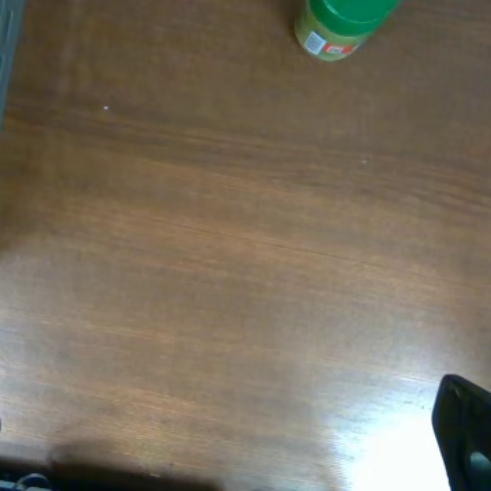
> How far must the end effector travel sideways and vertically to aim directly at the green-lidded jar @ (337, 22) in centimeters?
right 9.1 centimeters and up 7.8 centimeters
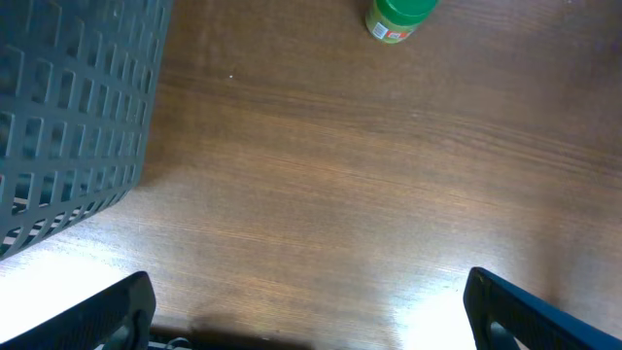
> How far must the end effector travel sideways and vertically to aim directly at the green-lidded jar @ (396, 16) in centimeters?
right 9.1 centimeters and up 7.8 centimeters
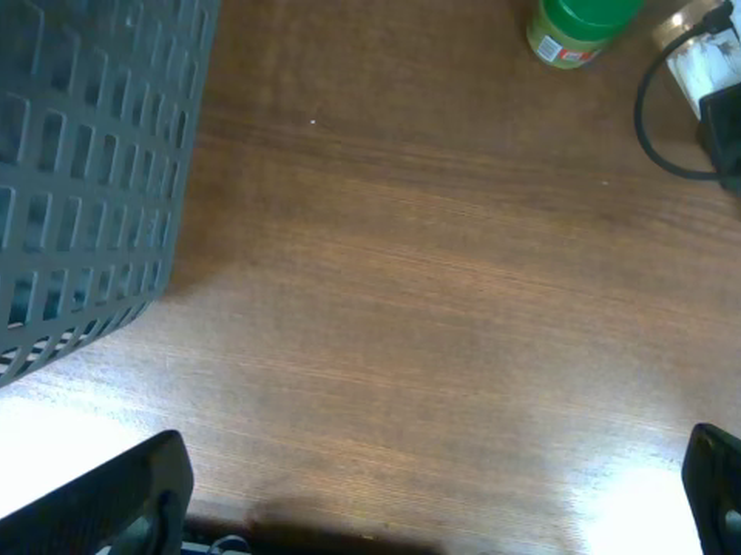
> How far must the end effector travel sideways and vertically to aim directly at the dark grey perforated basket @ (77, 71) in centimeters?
left 16.8 centimeters and up 5.7 centimeters
